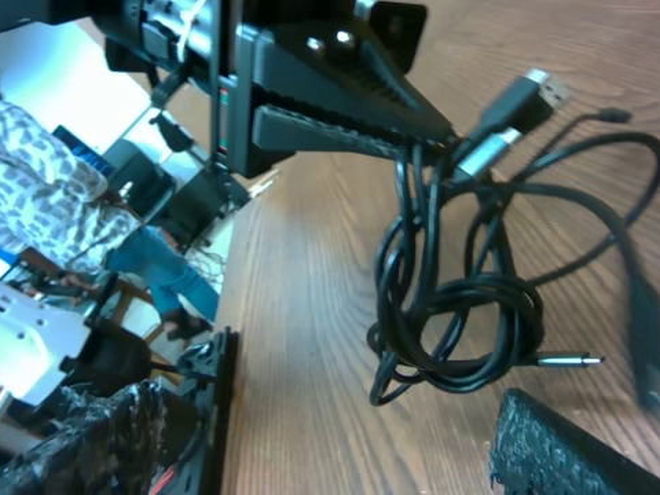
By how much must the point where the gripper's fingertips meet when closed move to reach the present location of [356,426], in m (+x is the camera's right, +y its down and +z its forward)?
(0.020, 0.105, 0.252)

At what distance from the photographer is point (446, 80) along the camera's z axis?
65.4cm

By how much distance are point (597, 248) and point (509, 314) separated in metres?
0.154

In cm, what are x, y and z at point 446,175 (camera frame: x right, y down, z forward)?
(4.6, -2.9, 17.6)

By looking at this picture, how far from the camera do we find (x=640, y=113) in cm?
35.7

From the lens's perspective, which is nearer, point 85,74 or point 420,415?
point 420,415

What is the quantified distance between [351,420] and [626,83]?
0.379 metres

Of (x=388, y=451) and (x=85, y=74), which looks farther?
(x=85, y=74)

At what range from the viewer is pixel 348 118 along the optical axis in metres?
0.181

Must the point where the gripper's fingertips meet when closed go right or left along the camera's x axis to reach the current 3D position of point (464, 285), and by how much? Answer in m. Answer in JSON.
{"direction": "right", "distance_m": 0.058}

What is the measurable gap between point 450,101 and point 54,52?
3.397 metres

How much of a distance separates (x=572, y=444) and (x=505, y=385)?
238 millimetres

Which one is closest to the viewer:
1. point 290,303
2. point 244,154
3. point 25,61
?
point 244,154

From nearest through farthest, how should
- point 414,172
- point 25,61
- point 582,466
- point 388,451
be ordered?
point 582,466, point 414,172, point 388,451, point 25,61

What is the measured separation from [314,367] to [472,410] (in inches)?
6.92

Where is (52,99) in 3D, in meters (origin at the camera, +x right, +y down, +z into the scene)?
(-1.955, -1.044, 3.136)

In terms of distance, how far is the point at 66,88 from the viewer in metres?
3.128

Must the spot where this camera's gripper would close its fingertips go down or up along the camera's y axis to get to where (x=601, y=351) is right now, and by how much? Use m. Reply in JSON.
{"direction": "down", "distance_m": 0.027}

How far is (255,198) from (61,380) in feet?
1.909

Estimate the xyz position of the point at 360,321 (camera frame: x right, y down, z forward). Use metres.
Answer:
(0.030, 0.070, 0.427)

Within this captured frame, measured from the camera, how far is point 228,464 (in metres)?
0.419

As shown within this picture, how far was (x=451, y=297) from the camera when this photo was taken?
7.74 inches

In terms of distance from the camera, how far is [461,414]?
0.294 m

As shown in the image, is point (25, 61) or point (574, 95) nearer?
point (574, 95)

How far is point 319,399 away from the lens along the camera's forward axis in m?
0.395

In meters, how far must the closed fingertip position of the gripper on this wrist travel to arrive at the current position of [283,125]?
0.127

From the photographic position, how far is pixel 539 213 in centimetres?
36.1
